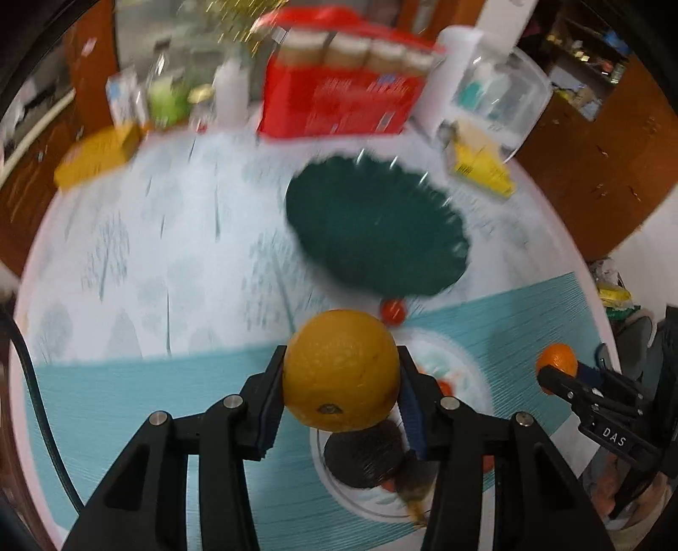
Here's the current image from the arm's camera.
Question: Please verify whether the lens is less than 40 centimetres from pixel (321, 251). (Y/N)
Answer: Y

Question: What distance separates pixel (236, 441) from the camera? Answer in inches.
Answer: 2.4 inches

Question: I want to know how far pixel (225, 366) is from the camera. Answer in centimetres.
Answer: 21.4 centimetres

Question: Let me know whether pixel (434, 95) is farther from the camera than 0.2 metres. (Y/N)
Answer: Y

